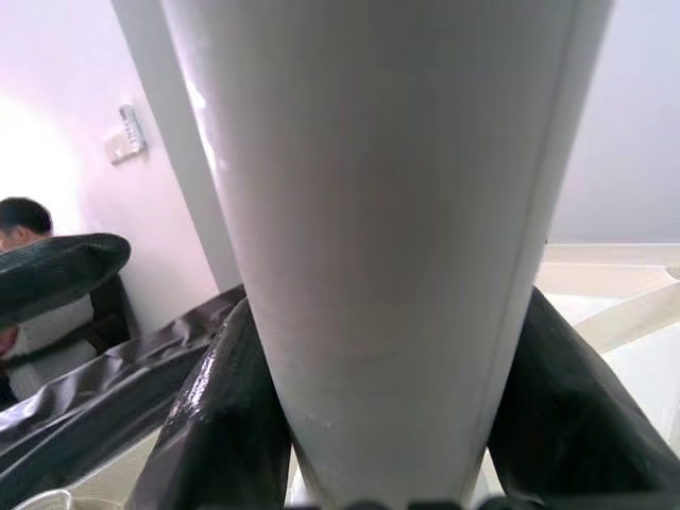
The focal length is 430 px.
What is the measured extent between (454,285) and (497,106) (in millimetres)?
23

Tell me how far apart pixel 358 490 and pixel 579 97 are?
6.3cm

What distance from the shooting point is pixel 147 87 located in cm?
90.1

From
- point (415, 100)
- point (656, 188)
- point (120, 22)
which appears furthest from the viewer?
point (120, 22)

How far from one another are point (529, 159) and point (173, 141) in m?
0.998

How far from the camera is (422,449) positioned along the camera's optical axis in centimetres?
6.0

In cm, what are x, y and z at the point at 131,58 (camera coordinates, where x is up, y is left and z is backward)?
(40.0, 43.6, -88.6)

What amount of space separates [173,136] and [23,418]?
64.5 centimetres

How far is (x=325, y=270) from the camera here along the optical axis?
0.186 feet

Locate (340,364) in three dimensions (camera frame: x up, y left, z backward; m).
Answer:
(-0.015, 0.000, -0.056)

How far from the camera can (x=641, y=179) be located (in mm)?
471

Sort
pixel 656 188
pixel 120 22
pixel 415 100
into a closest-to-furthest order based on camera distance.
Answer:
pixel 415 100 → pixel 656 188 → pixel 120 22

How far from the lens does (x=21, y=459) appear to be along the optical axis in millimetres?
380

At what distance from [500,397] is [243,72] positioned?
0.057 m

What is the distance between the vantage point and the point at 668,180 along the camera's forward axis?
17.71 inches

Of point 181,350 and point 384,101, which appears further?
point 181,350

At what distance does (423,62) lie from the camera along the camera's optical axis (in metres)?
0.043

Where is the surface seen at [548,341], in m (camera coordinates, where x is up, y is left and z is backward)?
(-0.013, -0.031, -0.063)

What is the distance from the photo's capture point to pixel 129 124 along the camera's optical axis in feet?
3.194

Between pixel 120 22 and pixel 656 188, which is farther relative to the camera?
pixel 120 22

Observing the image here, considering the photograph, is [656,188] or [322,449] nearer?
[322,449]

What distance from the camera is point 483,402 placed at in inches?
2.39

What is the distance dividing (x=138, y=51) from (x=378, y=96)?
1.024 meters
